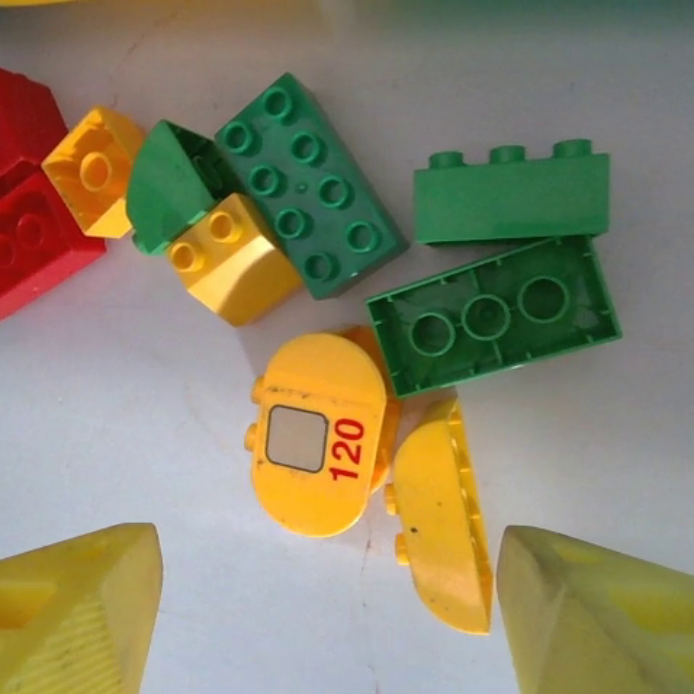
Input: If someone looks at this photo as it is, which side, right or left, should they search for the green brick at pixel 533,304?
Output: right
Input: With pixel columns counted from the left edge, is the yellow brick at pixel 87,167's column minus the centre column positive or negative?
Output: negative
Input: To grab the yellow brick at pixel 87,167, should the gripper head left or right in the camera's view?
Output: left
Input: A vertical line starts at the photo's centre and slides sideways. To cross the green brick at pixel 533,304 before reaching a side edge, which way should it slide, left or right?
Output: right
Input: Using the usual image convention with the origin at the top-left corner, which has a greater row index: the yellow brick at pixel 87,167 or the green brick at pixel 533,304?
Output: the green brick
